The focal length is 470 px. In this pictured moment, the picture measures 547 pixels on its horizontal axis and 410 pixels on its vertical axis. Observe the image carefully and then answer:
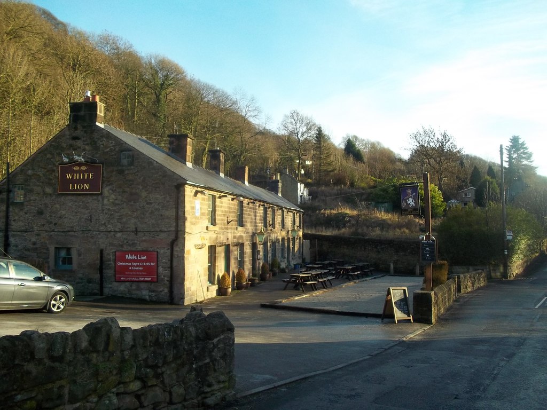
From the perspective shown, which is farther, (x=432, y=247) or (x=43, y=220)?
(x=43, y=220)

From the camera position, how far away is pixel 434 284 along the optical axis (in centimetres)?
2241

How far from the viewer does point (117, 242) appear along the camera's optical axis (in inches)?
778

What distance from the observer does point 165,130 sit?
1703 inches

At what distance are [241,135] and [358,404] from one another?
1844 inches

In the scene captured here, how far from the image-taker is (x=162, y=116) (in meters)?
43.2

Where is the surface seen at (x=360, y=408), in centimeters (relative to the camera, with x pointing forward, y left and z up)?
(654, -120, -283)

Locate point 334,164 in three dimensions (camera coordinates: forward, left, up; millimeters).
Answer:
(66812, -8669, 5716)

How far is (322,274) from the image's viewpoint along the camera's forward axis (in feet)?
100

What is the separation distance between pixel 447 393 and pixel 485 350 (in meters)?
4.18

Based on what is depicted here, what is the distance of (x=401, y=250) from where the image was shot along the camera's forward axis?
3888 centimetres

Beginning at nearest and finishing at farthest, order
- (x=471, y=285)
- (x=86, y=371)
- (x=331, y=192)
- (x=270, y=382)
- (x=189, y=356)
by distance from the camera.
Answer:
(x=86, y=371), (x=189, y=356), (x=270, y=382), (x=471, y=285), (x=331, y=192)

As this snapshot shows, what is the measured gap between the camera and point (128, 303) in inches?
738

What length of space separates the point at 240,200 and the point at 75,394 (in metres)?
21.0

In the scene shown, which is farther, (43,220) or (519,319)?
(43,220)

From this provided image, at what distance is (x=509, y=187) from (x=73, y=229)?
68640mm

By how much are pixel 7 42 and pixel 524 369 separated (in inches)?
1197

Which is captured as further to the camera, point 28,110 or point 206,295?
point 28,110

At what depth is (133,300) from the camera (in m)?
19.2

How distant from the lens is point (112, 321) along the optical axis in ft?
17.3

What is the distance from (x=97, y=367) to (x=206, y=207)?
1641 centimetres

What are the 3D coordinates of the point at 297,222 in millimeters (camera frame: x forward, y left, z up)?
(40281, -2031, -1484)

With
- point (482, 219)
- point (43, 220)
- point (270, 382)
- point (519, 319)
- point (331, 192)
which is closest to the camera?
point (270, 382)
